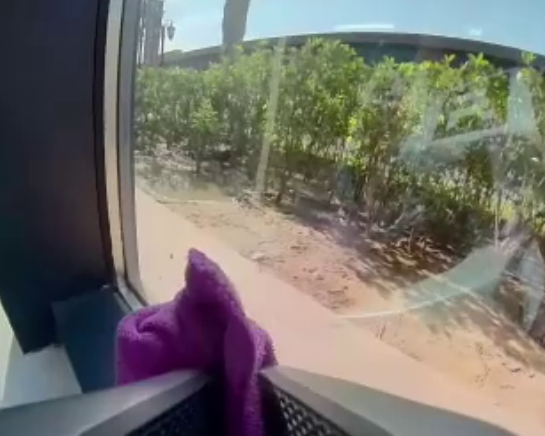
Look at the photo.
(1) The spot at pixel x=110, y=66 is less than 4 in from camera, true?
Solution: no
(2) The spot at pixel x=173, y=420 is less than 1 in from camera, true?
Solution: no
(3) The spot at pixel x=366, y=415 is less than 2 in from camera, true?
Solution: no
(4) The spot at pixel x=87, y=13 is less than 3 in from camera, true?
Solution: no
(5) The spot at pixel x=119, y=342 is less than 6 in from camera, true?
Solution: yes
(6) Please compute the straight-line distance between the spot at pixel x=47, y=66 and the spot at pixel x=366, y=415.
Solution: About 10.8 in.
